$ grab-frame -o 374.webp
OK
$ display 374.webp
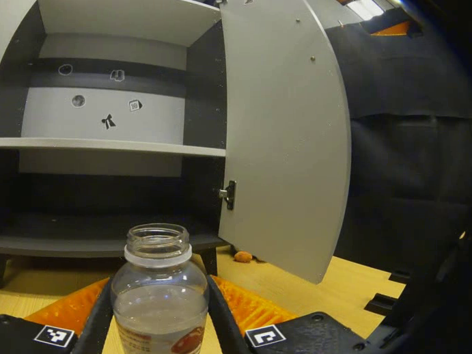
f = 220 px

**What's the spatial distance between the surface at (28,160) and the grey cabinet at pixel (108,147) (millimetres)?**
326

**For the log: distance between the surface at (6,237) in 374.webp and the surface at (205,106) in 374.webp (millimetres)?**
551

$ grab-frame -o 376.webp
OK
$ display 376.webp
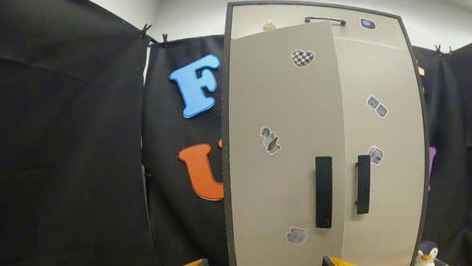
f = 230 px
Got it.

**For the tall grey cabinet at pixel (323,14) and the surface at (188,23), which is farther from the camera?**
surface at (188,23)

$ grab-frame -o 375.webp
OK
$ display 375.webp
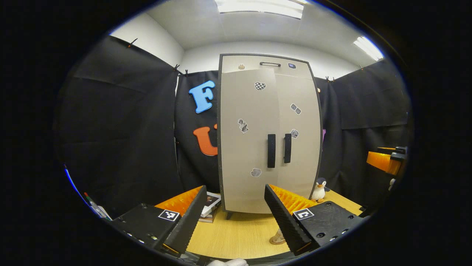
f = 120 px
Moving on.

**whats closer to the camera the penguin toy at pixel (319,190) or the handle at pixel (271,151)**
handle

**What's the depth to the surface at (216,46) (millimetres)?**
1381

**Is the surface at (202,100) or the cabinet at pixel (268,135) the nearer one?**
cabinet at pixel (268,135)

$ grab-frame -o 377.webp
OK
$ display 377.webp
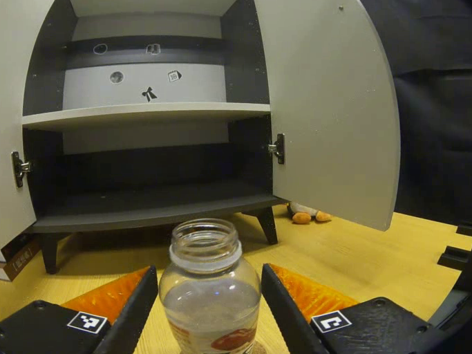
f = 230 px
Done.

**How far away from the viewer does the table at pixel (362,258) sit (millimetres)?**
370

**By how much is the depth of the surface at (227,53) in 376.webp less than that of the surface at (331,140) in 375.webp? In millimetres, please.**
415

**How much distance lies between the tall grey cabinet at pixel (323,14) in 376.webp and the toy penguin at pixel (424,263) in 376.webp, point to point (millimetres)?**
976

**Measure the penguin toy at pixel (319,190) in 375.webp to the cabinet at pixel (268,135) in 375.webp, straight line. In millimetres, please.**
657

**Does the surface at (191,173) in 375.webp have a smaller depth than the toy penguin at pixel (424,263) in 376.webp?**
No

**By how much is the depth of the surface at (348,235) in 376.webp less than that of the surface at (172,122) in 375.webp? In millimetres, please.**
581

